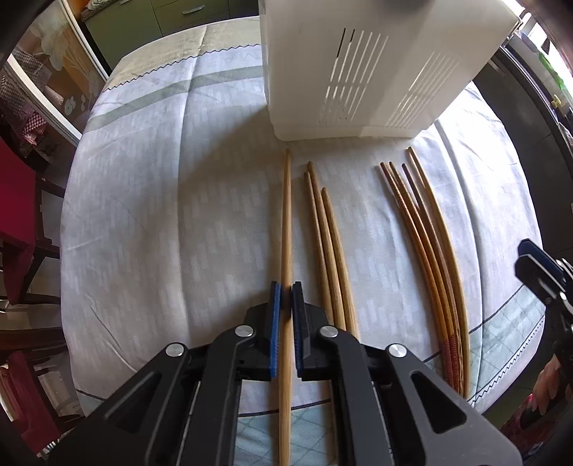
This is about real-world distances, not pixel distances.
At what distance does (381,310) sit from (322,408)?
0.080m

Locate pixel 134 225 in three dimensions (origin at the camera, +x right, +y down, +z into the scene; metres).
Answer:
(-0.111, -0.007, 0.136)

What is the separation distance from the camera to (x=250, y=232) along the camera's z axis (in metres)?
0.138

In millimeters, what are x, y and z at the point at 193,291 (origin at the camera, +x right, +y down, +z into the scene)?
(-58, 36, 129)

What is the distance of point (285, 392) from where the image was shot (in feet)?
0.375

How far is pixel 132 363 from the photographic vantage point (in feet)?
0.374

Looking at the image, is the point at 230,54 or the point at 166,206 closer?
the point at 166,206

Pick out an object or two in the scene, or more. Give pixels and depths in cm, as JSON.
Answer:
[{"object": "white slotted utensil holder", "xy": [376, 68], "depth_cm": 8.4}]

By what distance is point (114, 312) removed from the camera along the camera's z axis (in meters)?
0.121

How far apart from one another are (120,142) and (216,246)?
146 mm

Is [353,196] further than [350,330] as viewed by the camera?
Yes

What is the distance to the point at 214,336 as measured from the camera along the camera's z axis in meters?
0.124

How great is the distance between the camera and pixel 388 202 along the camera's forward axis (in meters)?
0.146

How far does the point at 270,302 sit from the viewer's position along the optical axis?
9.8cm

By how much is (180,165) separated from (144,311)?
0.360 feet

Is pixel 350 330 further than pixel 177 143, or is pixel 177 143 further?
pixel 177 143

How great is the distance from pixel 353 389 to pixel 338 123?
150 mm

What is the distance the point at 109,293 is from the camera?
12.4 centimetres
